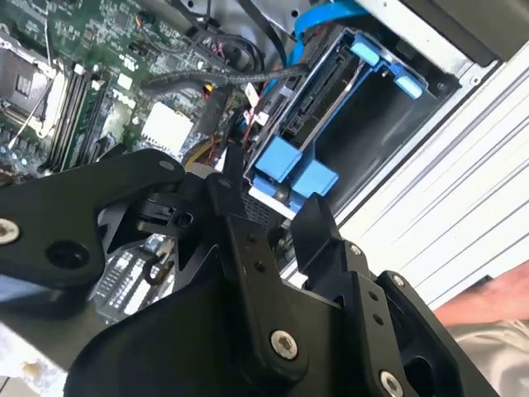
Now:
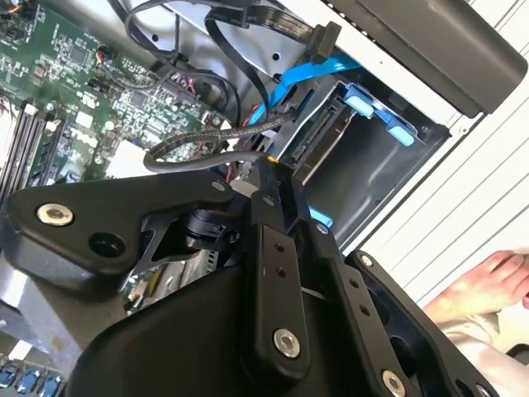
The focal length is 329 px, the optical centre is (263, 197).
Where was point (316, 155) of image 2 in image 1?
[323, 106]
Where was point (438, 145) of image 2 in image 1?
[448, 98]
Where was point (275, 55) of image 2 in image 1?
[294, 12]
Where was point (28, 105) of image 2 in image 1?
[77, 65]
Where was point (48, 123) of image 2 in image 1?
[93, 82]
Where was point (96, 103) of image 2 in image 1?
[135, 66]
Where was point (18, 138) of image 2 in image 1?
[69, 96]
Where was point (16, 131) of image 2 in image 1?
[67, 90]
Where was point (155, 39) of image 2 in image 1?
[191, 5]
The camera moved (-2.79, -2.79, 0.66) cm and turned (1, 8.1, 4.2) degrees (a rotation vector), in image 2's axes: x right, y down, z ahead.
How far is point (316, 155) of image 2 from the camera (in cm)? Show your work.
Match in image 1: (323, 106)
Lens distortion: small
Without the rotation = (323, 106) rotated by (-1, -8.1, -4.2) degrees = (269, 111)
Disparity in x = 269 - 316 = -47 px
Pixels from centre = 269 - 263 = 6 px
Depth = (focal length * move right - pixels from centre * move ahead) / disparity = (329 * (-2.79) - 6 * 0.66) / (-47) = (-917.91 - 3.96) / (-47) = -921.87 / (-47) = 19.6 cm
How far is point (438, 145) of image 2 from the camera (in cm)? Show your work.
Match in image 1: (448, 98)
Lens distortion: small
Without the rotation = (448, 98) rotated by (-1, -8.1, -4.2) degrees = (383, 100)
Disparity in x = 383 - 438 = -55 px
Pixels from centre = 383 - 263 = 120 px
Depth = (focal length * move right - pixels from centre * move ahead) / disparity = (329 * (-2.79) - 120 * 0.66) / (-55) = (-917.91 - 79.2) / (-55) = -997.11 / (-55) = 18.1 cm
